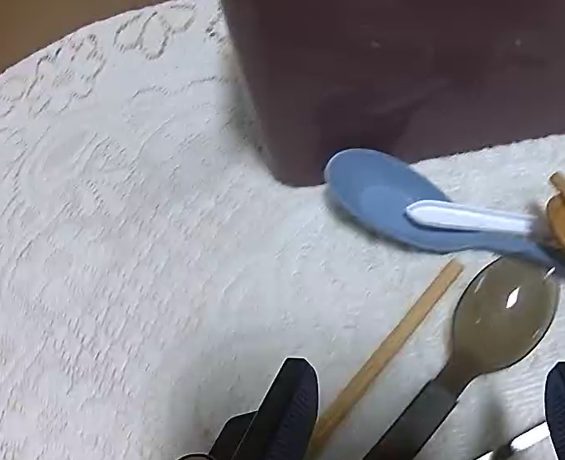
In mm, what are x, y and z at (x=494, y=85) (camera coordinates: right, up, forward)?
(84, 60, 189)

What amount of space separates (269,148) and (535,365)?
5.27 inches

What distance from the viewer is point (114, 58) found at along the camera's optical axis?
0.307m

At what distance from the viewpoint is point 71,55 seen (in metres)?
0.317

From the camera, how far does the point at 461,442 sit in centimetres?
14.6

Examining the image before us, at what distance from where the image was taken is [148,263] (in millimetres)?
214

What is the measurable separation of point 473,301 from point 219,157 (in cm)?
13.7

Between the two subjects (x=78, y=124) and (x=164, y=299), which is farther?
(x=78, y=124)

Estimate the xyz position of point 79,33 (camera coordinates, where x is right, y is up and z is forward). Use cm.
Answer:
(-15.1, 13.3, 32.2)

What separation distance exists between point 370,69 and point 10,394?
0.198 m

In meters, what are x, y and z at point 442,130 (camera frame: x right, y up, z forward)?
(0.067, 0.043, 0.206)

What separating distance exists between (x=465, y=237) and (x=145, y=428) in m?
0.142

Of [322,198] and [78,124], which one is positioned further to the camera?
[78,124]

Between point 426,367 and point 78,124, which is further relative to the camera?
point 78,124

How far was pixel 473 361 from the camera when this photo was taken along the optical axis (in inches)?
6.32

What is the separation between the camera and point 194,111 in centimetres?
27.0

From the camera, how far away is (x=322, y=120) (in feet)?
0.641

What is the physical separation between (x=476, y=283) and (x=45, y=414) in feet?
0.586

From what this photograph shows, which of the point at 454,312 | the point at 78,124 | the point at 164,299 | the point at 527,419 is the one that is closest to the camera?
the point at 527,419

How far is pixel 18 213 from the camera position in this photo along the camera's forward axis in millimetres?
251

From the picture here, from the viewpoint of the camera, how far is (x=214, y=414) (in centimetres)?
17.0

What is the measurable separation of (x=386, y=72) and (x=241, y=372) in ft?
0.396

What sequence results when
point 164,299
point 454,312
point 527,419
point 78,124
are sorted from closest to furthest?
1. point 527,419
2. point 454,312
3. point 164,299
4. point 78,124
